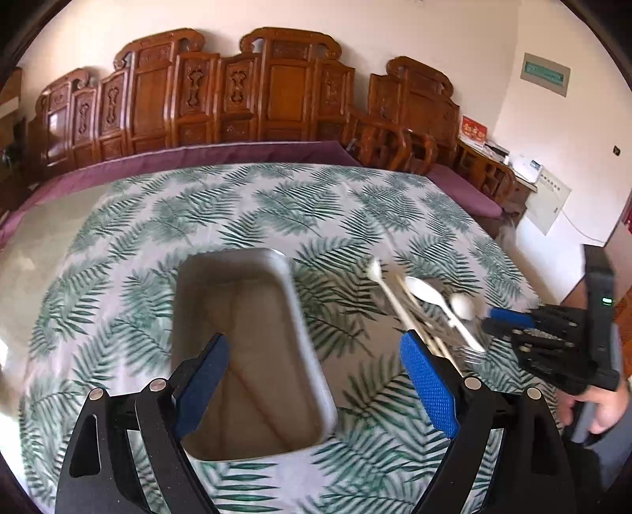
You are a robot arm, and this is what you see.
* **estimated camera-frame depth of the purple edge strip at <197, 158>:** 84 centimeters
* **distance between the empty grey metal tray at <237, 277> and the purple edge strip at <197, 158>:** 83 centimeters
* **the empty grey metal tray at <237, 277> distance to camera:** 29 centimeters
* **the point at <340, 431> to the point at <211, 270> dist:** 22 centimeters
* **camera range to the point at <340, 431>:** 19 centimeters
